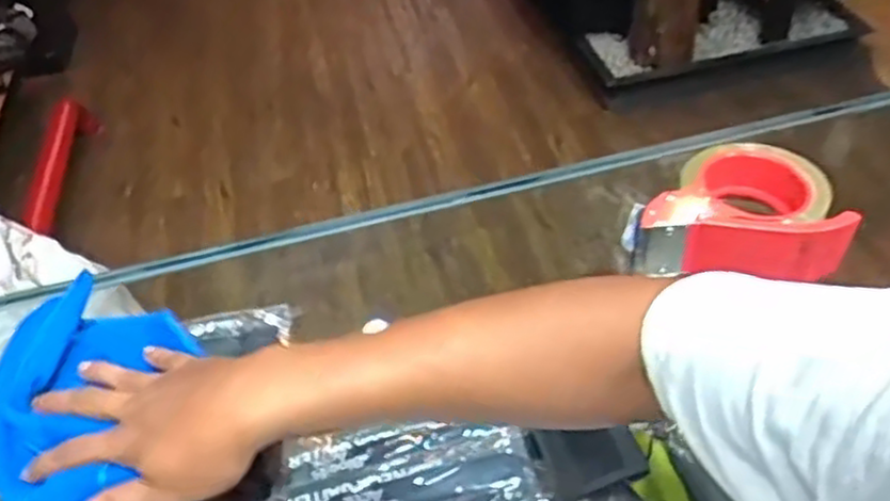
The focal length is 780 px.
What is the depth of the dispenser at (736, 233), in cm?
58.6
